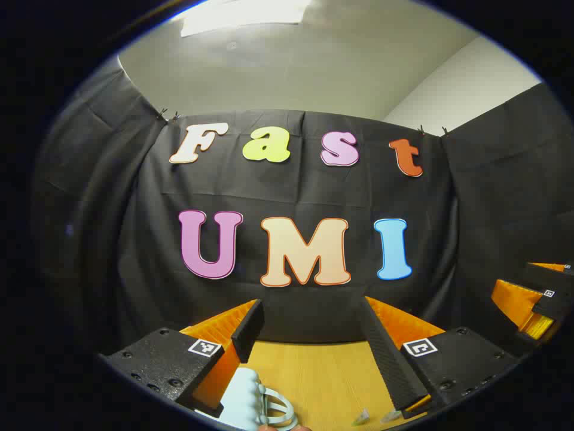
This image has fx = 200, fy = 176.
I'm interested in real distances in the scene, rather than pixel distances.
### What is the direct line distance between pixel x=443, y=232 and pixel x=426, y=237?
11.2 centimeters.

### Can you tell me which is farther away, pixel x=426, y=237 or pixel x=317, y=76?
Pixel x=317, y=76.

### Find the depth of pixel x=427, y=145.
75.7 centimeters.

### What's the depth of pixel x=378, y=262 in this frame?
64.0 centimeters.

